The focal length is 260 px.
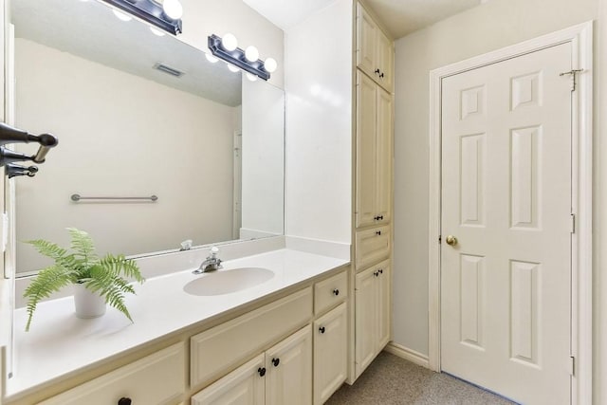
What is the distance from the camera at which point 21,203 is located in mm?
951

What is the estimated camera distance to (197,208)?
4.81 feet

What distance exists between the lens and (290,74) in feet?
6.06

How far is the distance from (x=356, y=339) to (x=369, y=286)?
32 cm

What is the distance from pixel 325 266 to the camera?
142cm

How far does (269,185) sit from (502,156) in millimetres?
1443

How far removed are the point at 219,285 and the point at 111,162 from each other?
0.74 meters

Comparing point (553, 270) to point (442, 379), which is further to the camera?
point (442, 379)

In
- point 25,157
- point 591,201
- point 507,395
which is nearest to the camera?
point 25,157

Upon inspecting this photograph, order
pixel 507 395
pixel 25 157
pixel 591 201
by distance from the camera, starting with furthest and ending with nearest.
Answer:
pixel 507 395 → pixel 591 201 → pixel 25 157

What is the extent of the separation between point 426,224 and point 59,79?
81.9 inches

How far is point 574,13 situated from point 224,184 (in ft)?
6.79

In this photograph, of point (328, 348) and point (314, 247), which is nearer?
point (328, 348)

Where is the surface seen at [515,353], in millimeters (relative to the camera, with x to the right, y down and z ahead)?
(1234, 878, 1531)

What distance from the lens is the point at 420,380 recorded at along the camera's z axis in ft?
5.61

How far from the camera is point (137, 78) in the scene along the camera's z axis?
4.03 feet

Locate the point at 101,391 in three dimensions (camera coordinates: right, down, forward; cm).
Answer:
(-49, 46, 64)

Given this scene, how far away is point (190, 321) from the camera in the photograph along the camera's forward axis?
80 cm

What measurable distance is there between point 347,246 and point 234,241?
678mm

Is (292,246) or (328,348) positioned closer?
(328,348)

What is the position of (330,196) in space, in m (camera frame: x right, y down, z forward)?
(0.17, -0.03, 1.62)

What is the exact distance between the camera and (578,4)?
1341 millimetres

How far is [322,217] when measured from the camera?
1.66m
